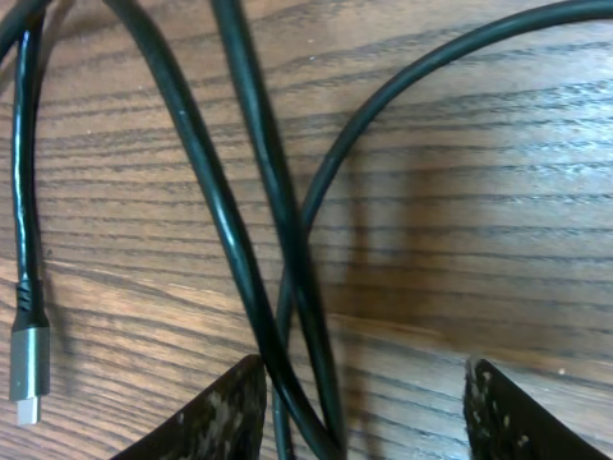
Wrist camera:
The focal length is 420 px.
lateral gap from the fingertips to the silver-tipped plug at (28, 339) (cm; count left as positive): 10
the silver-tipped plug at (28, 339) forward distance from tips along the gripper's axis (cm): 3
